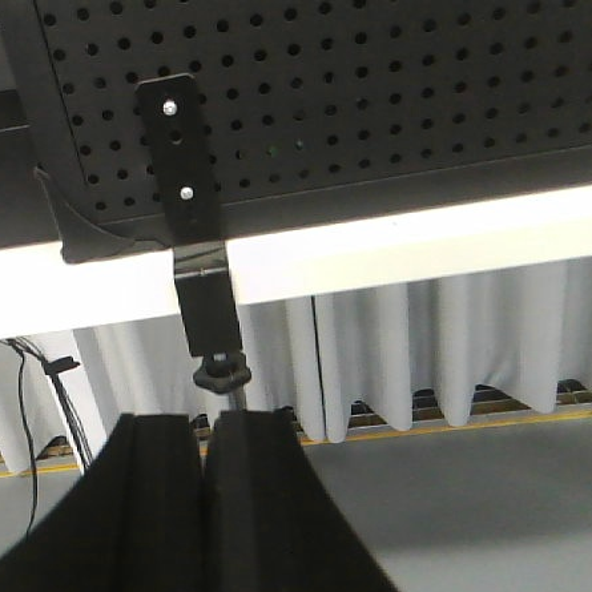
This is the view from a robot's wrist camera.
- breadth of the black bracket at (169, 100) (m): 0.029
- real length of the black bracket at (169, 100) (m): 0.183
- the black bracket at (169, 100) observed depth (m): 0.332
